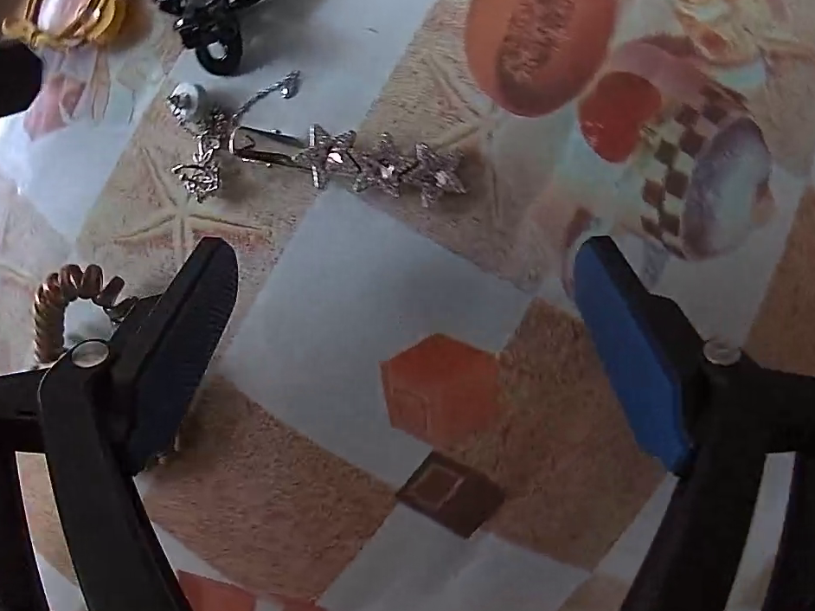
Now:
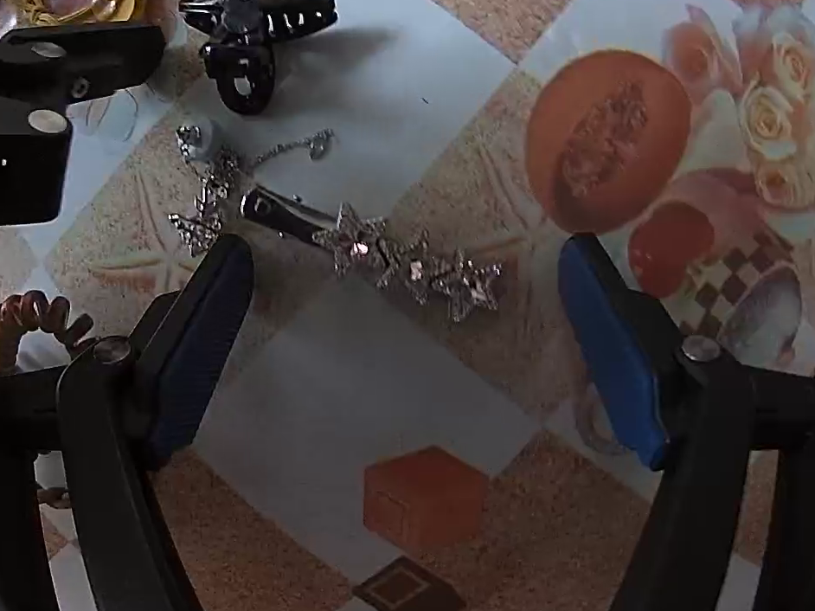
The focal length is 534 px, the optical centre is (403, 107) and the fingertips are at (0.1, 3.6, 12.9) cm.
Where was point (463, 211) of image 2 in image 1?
[420, 114]
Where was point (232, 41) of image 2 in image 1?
[199, 15]
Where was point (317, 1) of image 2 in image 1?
out of view
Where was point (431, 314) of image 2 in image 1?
[408, 208]
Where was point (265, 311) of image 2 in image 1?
[266, 241]
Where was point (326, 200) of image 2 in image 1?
[301, 127]
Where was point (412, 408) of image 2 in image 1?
[409, 299]
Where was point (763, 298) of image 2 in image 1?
[726, 148]
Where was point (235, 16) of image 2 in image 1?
out of view
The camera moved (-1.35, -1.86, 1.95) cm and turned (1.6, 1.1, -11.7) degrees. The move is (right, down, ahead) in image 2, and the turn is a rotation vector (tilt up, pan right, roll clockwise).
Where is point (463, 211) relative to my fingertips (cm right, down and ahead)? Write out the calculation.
In image 1: (420, 114)
Lens distortion: small
With the camera's turn undone = (420, 114) rotated by (-1.6, -1.1, 11.7) degrees = (407, 131)
Shift in y = 131 - 211 = -80 px
Pixels from centre = 131 - 107 = 24 px
Depth = (focal length * move down - pixels from centre * move ahead) / shift = (534 * (-1.86) - 24 * 1.95) / (-80) = (-993.24 - 46.8) / (-80) = -1040.04 / (-80) = 13.0 cm
Right of the camera = (x - centre x) * depth / focal length = (463 - 403) * 13.0 / 534 = 1.5 cm
Down from the camera = (y - centre y) * depth / focal length = (211 - 107) * 13.0 / 534 = 2.5 cm
Offset = (right, down, depth) - fingertips = (1.5, 2.5, 13.0) - (0.1, 3.6, 12.9) = (1.4, -1.1, 0.1) cm
Between the fingers? maybe
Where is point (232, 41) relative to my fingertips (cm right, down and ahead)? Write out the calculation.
In image 1: (199, 15)
Lens distortion: too large to triangulate
Depth by eye ≈ 12.6 cm
Right of the camera ≈ -4.2 cm
Down from the camera ≈ -1.6 cm
Offset = (right, down, depth) - fingertips = (-4.2, -1.6, 12.6) - (0.1, 3.6, 12.9) = (-4.3, -5.2, -0.3) cm
Between the fingers? no
